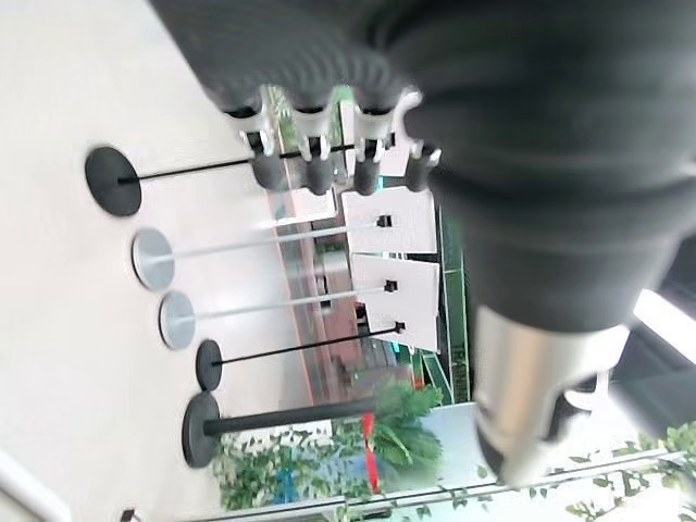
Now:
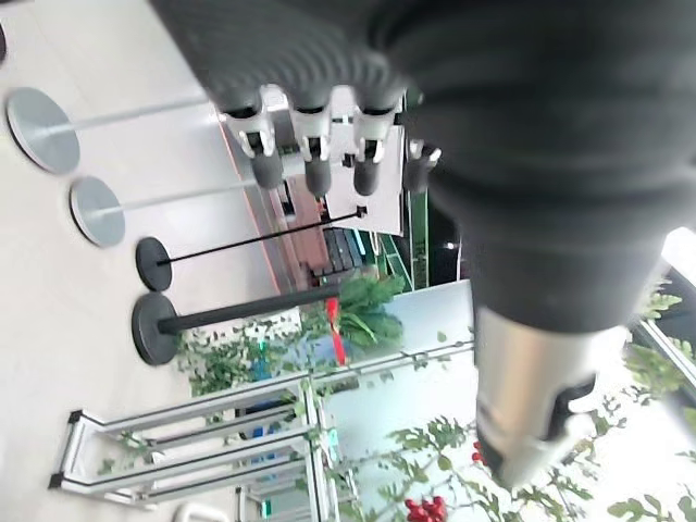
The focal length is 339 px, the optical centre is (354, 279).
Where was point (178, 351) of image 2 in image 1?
[215, 454]
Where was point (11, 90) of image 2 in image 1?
[139, 229]
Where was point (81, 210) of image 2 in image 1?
[166, 319]
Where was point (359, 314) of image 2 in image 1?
[393, 427]
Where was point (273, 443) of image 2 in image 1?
out of view
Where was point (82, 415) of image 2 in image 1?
[133, 516]
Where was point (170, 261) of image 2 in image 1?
[222, 363]
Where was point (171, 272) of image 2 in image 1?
[221, 373]
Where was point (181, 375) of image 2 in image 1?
[214, 480]
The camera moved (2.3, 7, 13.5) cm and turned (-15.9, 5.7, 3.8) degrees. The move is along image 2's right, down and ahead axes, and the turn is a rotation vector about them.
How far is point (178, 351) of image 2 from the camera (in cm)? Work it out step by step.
In image 1: (215, 454)
Lens distortion: small
Corrected for the turn = (215, 454) rotated by (15.9, -5.7, -3.8) degrees = (199, 361)
Parallax in x = 199 - 178 = 21 px
Pixels from centre = 199 - 354 = -155 px
Depth = (focal length * move right - pixels from centre * move ahead) / parallax = (339 * 2.3 - (-155) * 13.5) / 21 = (779.7 - (-2092.5)) / 21 = 2872.2 / 21 = 136.8 cm
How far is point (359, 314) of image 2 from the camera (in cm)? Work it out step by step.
In image 1: (393, 427)
Lens distortion: small
Corrected for the turn = (393, 427) rotated by (15.9, -5.7, -3.8) degrees = (363, 323)
Parallax in y = 323 - 314 = 9 px, too small to triangulate
Estimated depth ≈ 181.6 cm
